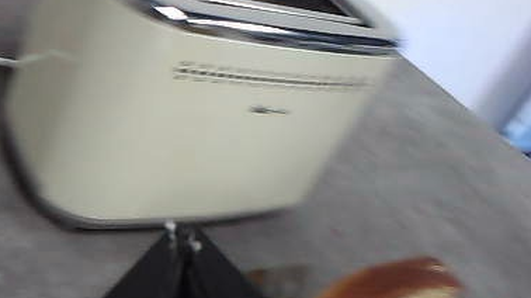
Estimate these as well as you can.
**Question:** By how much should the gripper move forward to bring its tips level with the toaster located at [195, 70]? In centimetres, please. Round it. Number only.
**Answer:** 24

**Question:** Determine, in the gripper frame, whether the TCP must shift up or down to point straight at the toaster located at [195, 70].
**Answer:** down

